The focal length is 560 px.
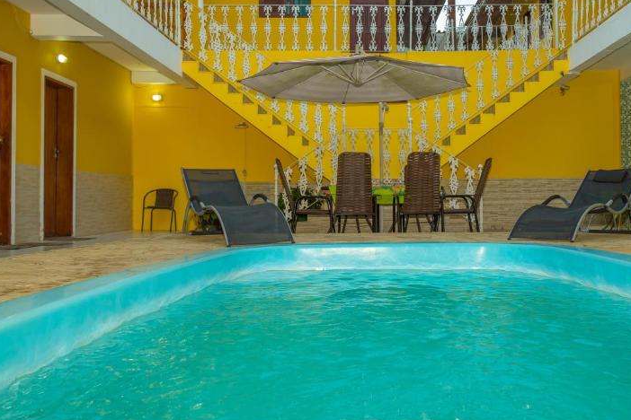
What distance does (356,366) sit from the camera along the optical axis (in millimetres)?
2213

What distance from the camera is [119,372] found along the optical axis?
219 centimetres

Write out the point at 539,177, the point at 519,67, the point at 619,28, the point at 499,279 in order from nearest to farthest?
the point at 499,279 < the point at 619,28 < the point at 519,67 < the point at 539,177

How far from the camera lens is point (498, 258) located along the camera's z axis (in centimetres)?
472

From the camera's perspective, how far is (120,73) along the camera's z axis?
1008cm

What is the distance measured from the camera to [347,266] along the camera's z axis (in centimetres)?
482

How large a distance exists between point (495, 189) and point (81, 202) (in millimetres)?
7165

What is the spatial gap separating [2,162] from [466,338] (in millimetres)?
6253

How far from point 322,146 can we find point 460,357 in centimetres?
604

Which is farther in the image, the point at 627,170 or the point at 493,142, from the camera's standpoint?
the point at 493,142

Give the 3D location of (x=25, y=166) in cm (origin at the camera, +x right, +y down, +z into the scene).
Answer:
(-358, -55, 722)

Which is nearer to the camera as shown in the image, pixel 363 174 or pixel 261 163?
pixel 363 174

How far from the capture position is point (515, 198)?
10.4 meters

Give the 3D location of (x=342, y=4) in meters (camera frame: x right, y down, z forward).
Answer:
(0.53, -4.04, 10.88)

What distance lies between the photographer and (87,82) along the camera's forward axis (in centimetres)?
883

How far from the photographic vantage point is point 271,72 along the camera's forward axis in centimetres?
629

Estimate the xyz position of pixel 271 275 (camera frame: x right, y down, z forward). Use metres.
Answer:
(-0.35, 0.53, 4.58)

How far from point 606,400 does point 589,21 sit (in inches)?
321

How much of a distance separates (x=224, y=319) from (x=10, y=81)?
17.7 ft

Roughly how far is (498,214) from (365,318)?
8.03 metres

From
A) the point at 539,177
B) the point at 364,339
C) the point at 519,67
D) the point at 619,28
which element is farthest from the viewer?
the point at 539,177

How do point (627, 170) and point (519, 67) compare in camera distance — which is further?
point (519, 67)

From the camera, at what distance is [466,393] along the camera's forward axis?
1892mm
